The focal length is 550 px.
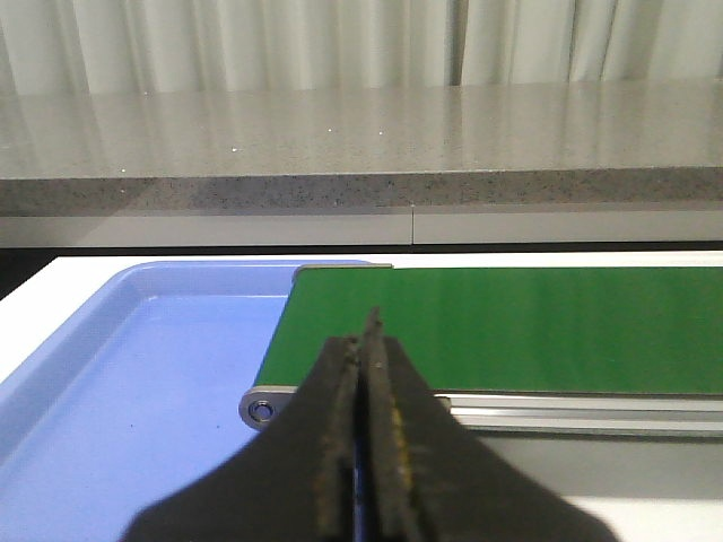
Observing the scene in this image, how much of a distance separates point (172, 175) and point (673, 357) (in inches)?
19.68

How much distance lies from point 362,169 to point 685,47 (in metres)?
0.858

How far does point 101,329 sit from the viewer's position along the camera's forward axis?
0.472 metres

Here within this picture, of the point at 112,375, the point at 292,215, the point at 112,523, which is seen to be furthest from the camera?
the point at 292,215

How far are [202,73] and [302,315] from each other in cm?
91.9

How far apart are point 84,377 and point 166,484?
145mm

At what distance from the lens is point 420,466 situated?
0.069 meters

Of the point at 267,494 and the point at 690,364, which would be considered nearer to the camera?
the point at 267,494

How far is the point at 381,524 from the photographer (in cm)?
7.1

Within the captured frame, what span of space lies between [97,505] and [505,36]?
1.068 meters

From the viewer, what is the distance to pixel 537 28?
3.520ft

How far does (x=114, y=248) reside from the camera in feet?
2.128

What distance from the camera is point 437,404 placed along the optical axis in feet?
0.287

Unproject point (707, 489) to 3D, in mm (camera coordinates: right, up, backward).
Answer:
(197, -139, -317)

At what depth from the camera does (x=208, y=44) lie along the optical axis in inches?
44.46

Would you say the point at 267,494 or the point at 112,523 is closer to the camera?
the point at 267,494

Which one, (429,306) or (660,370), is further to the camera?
(429,306)

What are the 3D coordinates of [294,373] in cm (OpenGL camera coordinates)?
(-3.9, -7.3, -31.9)

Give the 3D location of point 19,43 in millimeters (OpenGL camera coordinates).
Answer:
(-687, 406, -1118)

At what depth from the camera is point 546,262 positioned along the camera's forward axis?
0.590m

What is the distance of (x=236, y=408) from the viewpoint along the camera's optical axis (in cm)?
39.1

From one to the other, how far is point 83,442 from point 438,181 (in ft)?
1.305

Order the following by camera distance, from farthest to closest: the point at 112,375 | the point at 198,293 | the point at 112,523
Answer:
the point at 198,293, the point at 112,375, the point at 112,523
